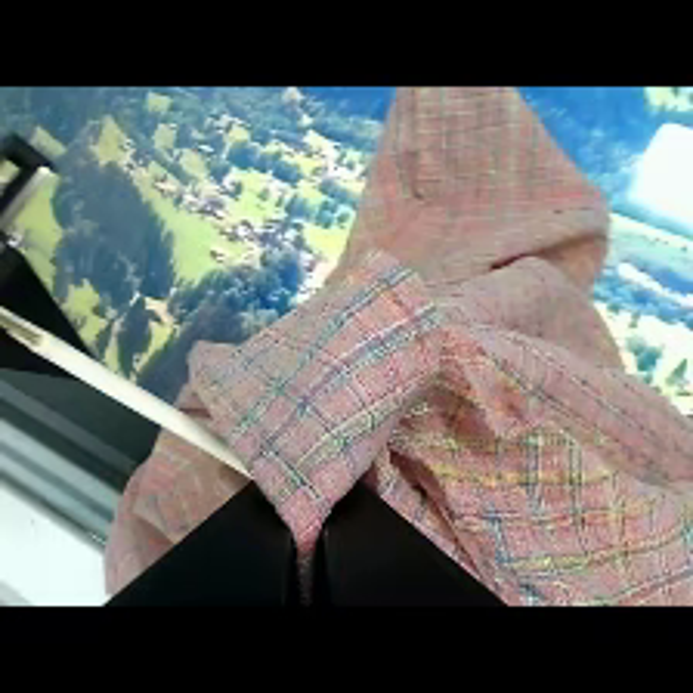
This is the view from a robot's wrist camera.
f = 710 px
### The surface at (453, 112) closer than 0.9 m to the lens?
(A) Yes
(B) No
(A) Yes

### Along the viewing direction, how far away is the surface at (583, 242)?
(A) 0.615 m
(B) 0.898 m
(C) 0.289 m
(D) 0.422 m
(D) 0.422 m

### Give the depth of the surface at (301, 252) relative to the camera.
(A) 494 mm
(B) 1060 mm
(A) 494 mm

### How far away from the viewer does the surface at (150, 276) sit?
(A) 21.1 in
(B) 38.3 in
(A) 21.1 in

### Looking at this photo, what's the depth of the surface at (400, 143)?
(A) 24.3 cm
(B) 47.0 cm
(B) 47.0 cm

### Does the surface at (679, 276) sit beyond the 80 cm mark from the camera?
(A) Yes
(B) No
(B) No

